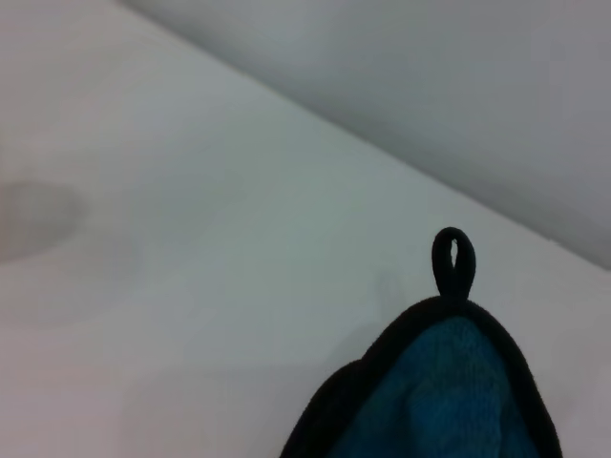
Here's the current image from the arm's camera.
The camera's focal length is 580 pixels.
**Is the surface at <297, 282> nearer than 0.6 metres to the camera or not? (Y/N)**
Y

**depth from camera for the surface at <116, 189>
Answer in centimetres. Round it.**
34 centimetres

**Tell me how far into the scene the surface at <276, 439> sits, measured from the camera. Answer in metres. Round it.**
0.24 metres

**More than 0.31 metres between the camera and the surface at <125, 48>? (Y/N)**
Y

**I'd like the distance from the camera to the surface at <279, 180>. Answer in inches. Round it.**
14 inches

